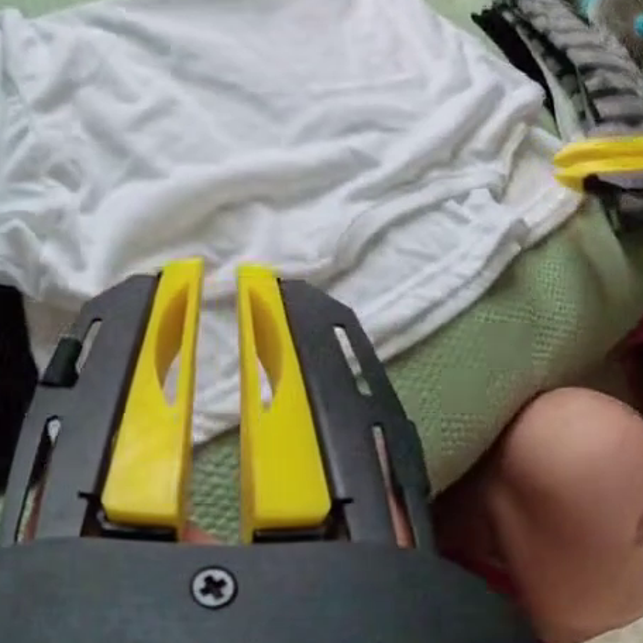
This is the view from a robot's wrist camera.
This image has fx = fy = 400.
By my estimate, the spot at x=540, y=432 is 0.319 metres from the camera.
The range from the camera to the spot at x=152, y=34 is 0.321 metres.
The estimated depth of the spot at x=378, y=83 from the camera is 0.399 metres.
Depth-wise, the spot at x=435, y=61 exceeds the spot at x=570, y=363 by 0.070 metres.
